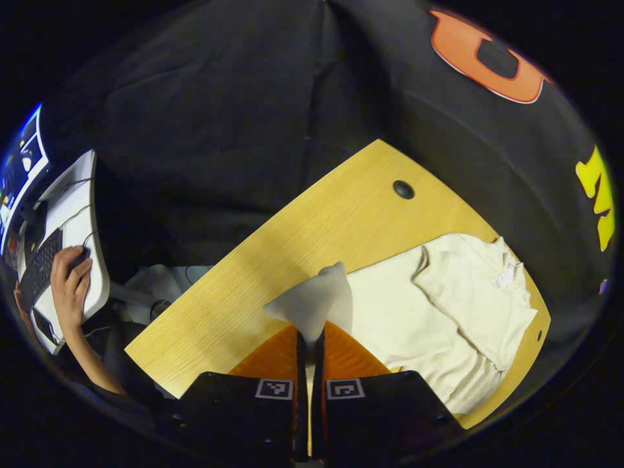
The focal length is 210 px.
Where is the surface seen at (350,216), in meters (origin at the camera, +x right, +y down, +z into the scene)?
(0.064, -0.033, 0.340)

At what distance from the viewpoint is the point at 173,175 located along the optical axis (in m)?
0.608

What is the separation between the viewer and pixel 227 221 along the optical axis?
0.922 meters

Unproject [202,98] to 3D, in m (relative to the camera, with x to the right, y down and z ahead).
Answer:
(-0.306, -0.432, 0.399)

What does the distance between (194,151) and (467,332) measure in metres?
0.883

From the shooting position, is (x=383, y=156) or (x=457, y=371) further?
(x=383, y=156)

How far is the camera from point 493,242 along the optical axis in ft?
1.277

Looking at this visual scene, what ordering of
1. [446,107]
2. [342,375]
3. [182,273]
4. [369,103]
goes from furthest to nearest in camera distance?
[182,273], [369,103], [446,107], [342,375]

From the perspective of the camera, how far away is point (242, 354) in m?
0.212

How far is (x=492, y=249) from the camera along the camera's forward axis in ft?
1.155

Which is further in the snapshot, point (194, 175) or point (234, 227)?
point (234, 227)

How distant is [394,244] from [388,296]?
0.104 metres

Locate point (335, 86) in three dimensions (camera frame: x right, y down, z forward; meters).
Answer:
(0.064, -0.468, 0.439)

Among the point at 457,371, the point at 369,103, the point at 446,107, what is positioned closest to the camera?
the point at 457,371

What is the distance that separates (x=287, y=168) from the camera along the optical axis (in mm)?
747

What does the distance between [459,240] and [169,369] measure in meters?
0.562

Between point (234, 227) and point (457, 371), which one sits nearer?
point (457, 371)

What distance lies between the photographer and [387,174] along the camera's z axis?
421 millimetres

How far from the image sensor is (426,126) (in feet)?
1.238

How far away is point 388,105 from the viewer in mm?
403

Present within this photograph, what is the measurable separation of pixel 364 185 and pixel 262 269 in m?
0.261

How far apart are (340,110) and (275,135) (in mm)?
231

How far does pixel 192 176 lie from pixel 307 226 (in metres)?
0.588
